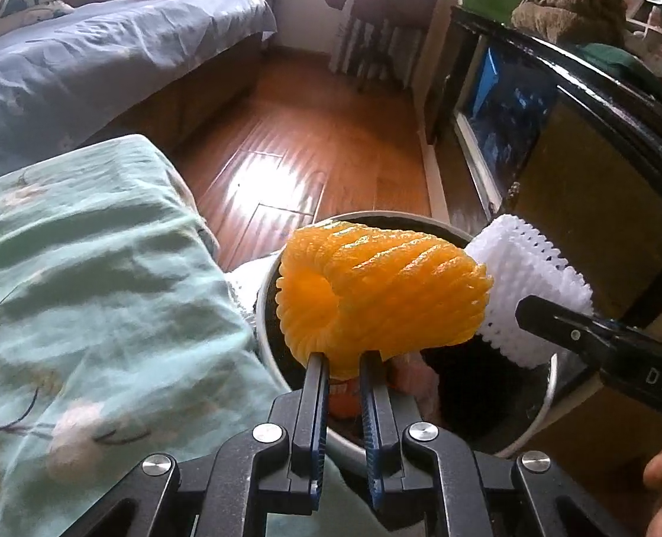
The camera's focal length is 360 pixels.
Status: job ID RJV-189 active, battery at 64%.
Which sits further from the lens, the bedspread seen at [103, 291] or the spot at [157, 119]?
Answer:
spot at [157, 119]
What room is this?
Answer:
A bedroom
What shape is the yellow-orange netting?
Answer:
A hollow tube
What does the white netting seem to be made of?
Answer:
It seems to be made of soft plastic foam.
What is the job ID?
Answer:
The job ID is RJV-189.
